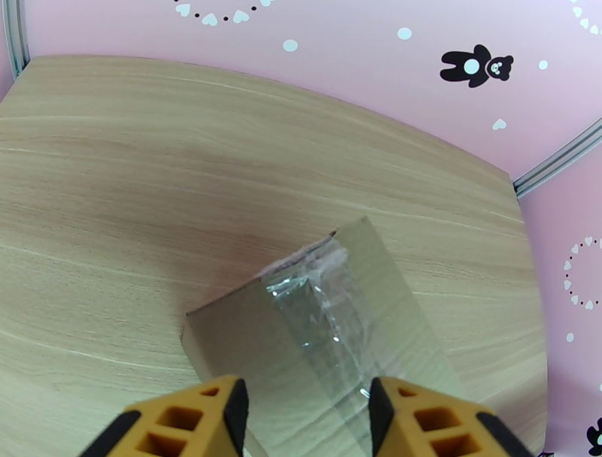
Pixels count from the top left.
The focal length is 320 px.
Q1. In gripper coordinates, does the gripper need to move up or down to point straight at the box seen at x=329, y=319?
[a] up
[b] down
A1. b

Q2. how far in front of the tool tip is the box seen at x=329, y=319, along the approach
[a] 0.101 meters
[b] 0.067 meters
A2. b

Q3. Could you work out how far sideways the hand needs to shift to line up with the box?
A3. Right by 0.011 meters

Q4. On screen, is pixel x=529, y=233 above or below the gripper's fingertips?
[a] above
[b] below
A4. a

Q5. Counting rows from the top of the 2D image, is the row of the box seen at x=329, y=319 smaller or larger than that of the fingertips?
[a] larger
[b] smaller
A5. b

